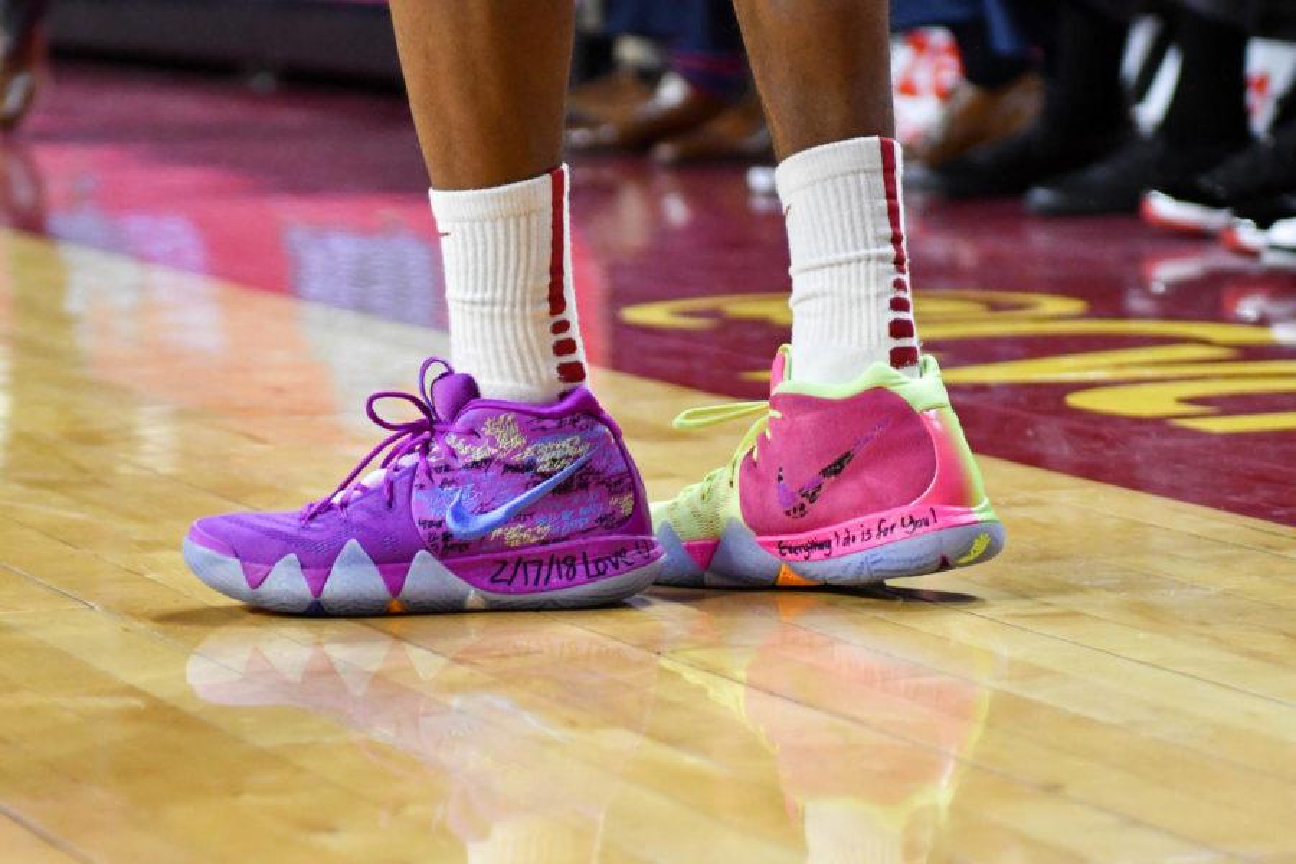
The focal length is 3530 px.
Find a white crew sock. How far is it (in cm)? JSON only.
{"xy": [847, 259], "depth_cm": 228.5}
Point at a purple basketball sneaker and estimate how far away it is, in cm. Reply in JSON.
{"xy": [452, 517], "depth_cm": 229.1}
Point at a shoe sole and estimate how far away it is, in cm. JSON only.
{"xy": [439, 581], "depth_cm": 227.9}
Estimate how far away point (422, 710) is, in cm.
203.5
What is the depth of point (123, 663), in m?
2.136
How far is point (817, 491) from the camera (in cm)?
231.3
